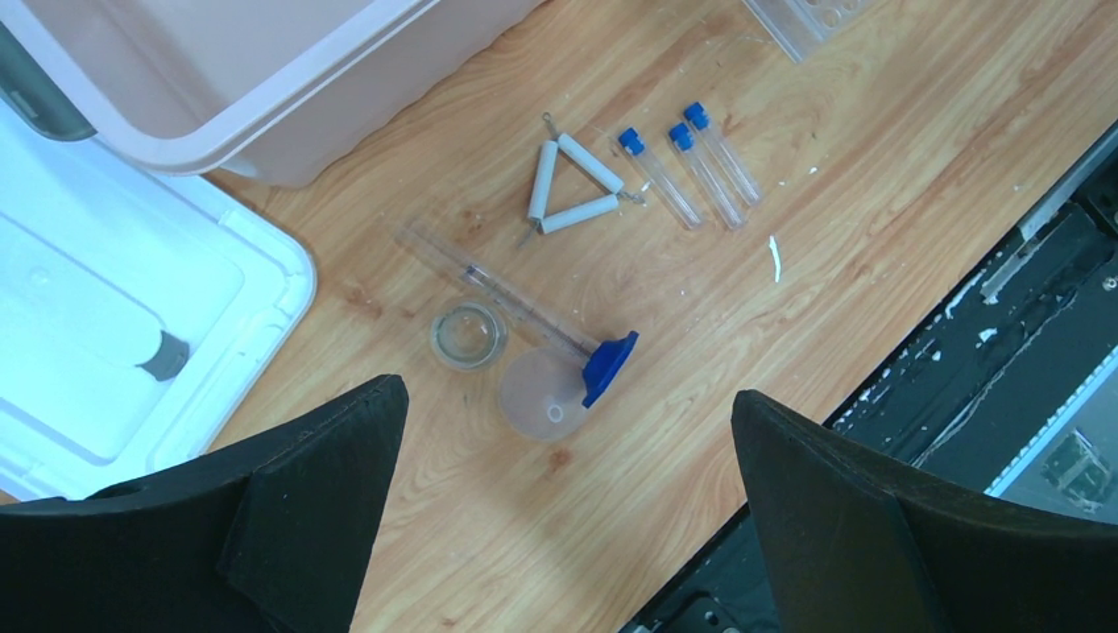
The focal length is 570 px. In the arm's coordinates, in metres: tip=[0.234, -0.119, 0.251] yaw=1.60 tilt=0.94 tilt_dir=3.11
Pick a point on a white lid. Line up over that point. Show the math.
White lid: pixel (137, 256)
Going straight down, the gripper lands at: (539, 373)
Offset right in the image ~ -0.259 m
Offset up in the image ~ 0.070 m
Image right, in the arm's axes = (cos(yaw), sin(yaw)) = (cos(1.60), sin(1.60)) = (-0.029, 1.000)
Image up, in the arm's axes = (-sin(yaw), cos(yaw)) = (-1.000, -0.029)
Move = offset right * image right + offset up * image up = -0.259 * (-0.029, 1.000) + 0.070 * (-1.000, -0.029) = (-0.062, -0.261) m
New position = tip + move = (0.234, -0.119) + (-0.062, -0.261) = (0.172, -0.380) m
Distance to move = sqrt((-0.062)**2 + (-0.261)**2) = 0.268 m
Lined up before the move (within 0.02 m)? 0.268 >= 0.02, so no
